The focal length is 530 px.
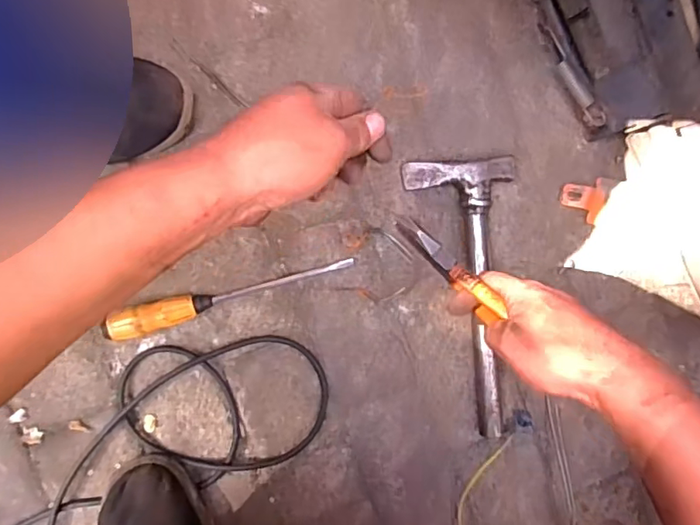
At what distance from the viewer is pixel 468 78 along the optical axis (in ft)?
1.947

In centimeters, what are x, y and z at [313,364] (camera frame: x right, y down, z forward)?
(-3.9, 11.0, 57.5)

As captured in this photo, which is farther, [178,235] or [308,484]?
[308,484]

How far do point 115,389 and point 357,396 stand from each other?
10.05 inches

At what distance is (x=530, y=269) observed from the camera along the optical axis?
612mm

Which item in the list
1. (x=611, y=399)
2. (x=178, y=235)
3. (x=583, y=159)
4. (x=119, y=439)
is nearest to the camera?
(x=178, y=235)

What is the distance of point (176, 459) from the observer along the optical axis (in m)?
0.557

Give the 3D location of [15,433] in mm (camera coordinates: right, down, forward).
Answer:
(-340, 174, 541)

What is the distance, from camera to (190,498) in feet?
1.779

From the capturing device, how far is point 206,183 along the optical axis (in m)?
0.287

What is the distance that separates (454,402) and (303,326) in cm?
19.4

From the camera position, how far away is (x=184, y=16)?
557mm

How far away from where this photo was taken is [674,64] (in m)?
0.514

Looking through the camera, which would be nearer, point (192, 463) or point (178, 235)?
point (178, 235)

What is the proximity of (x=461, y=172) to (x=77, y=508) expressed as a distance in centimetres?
53.2

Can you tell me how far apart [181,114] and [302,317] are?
239 mm

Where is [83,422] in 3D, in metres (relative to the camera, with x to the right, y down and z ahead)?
(-0.274, 0.164, 0.546)

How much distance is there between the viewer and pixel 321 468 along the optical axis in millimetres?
583

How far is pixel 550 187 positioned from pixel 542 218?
0.036m

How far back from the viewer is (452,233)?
60.2cm

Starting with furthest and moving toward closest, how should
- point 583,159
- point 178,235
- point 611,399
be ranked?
point 583,159 → point 611,399 → point 178,235

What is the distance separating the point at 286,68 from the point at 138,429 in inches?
16.20

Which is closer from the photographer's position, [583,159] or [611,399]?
[611,399]
